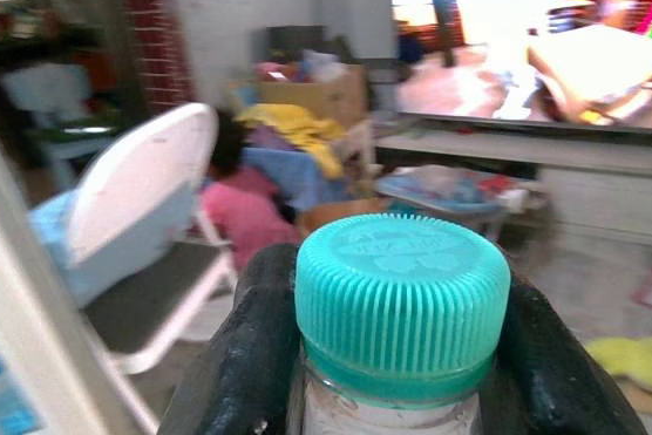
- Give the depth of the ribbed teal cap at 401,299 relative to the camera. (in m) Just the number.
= 0.061
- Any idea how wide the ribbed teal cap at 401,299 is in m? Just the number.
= 0.030
